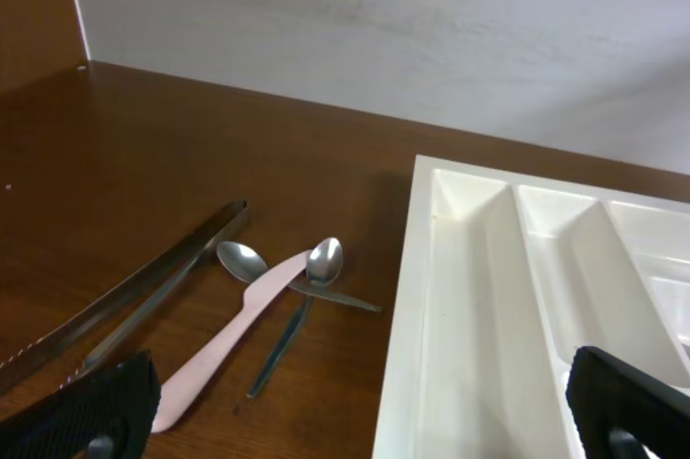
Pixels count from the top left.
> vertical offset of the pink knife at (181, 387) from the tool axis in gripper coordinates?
Down by 0.13 meters
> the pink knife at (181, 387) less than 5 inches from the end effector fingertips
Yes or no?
No
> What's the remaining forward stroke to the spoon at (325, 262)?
0.21 meters
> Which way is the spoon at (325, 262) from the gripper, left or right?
Left
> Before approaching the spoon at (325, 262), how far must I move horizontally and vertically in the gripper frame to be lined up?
Left by 0.03 meters and down by 0.10 meters
